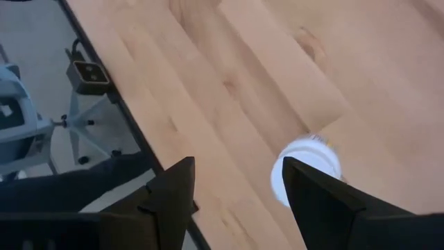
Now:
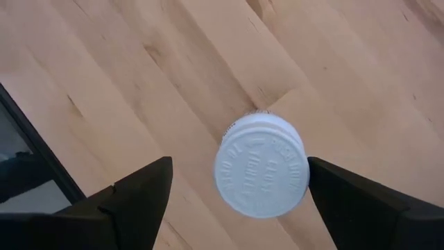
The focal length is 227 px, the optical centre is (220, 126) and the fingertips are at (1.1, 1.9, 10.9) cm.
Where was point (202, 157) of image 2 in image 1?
[263, 167]
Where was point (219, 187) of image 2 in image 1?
[273, 187]
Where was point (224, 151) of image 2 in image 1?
[277, 165]
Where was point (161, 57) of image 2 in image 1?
[235, 91]
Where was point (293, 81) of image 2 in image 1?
[341, 112]
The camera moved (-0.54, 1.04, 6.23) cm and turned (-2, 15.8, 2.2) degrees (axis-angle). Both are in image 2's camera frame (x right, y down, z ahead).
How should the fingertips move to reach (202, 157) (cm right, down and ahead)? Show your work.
Match in image 1: (263, 167)
Lens distortion: small
With the camera's turn undone = (263, 167) rotated by (2, -15.8, -2.2) degrees = (201, 158)
Disparity in x = 201 - 202 = -1 px, too small to triangulate
Estimated depth: about 20.5 cm
Right of the camera = (x - centre x) * depth / focal length = (202 - 220) * 20.5 / 227 = -1.6 cm
Down from the camera = (y - centre y) * depth / focal length = (157 - 126) * 20.5 / 227 = 2.8 cm
Offset = (right, down, depth) - fingertips = (-1.6, 2.8, 20.5) - (1.1, 1.9, 10.9) = (-2.7, 0.9, 9.6) cm
Would closing now pinch that exact spot? no
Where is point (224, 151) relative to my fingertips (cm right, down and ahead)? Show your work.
Match in image 1: (277, 165)
Lens distortion: small, but the parallax is too slight for a reliable depth
Estimated depth: about 10.0 cm
Right of the camera = (x - centre x) * depth / focal length = (224 - 220) * 10.0 / 227 = 0.2 cm
Down from the camera = (y - centre y) * depth / focal length = (151 - 126) * 10.0 / 227 = 1.1 cm
Offset = (right, down, depth) - fingertips = (0.2, 1.1, 10.0) - (1.1, 1.9, 10.9) = (-0.9, -0.8, -0.9) cm
Would closing now pinch that exact spot? maybe
